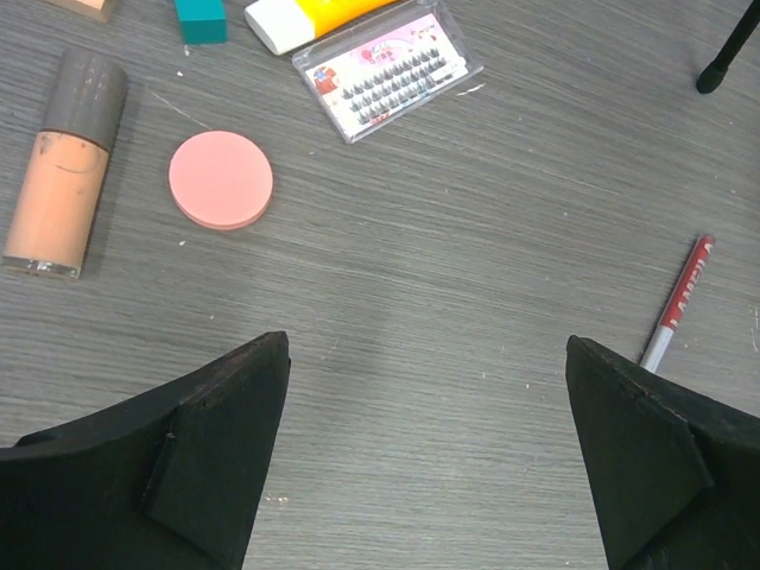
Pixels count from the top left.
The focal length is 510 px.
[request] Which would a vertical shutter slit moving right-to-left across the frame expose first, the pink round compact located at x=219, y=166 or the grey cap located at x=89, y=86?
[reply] the pink round compact
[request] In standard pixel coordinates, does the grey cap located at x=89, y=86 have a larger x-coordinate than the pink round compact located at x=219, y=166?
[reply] no
